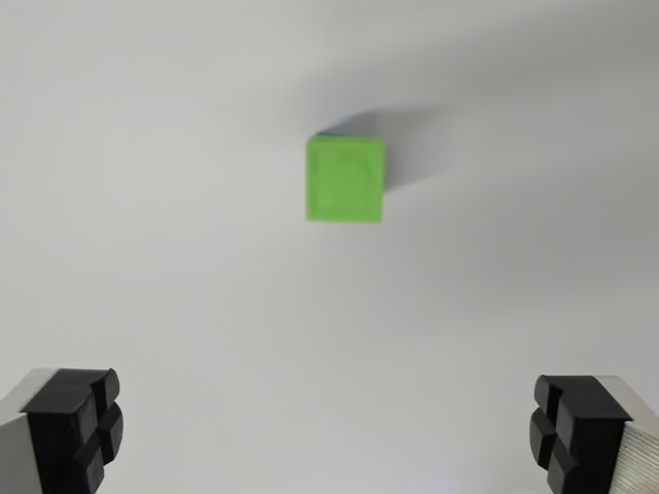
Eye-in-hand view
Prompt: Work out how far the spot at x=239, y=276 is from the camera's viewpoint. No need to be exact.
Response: roughly 19 in

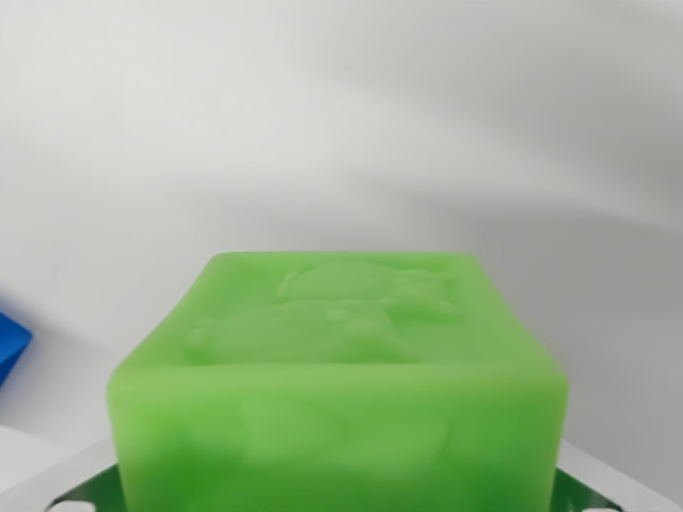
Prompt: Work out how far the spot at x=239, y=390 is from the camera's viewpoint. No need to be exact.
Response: roughly 3 in

